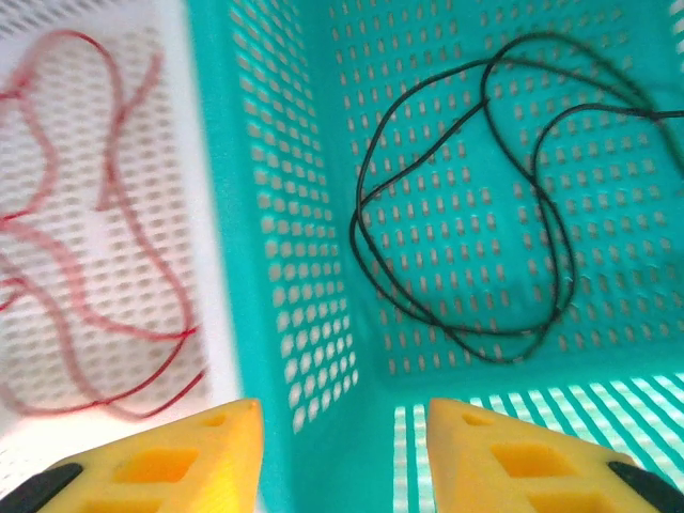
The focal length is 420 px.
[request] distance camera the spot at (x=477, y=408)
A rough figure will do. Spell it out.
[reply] eighty-three millimetres
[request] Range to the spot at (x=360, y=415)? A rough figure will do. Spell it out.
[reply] two hundred twenty-four millimetres
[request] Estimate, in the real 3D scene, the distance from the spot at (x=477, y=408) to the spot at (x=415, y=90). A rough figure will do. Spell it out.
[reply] two hundred twenty millimetres
